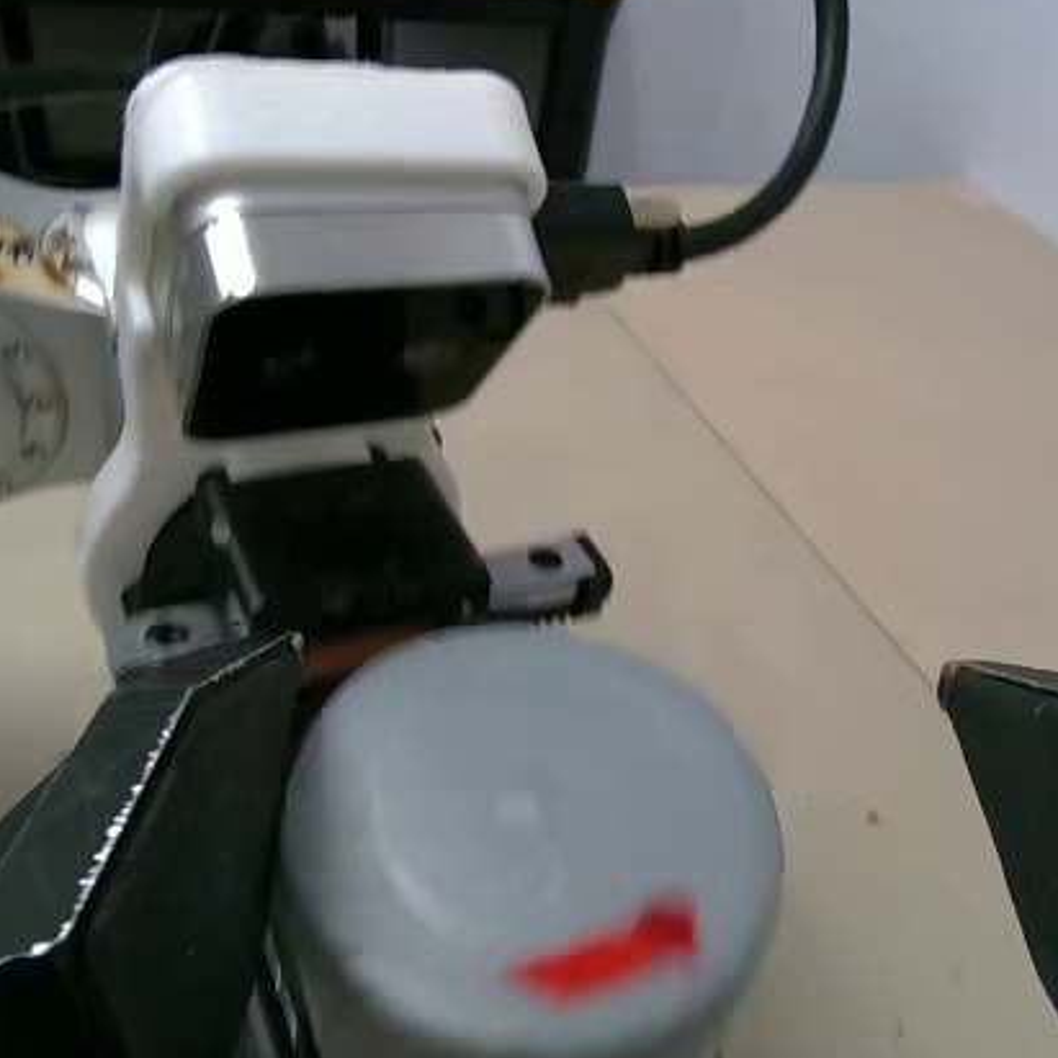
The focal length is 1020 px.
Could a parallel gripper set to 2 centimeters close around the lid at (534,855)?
nope

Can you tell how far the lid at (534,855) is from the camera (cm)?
8.8

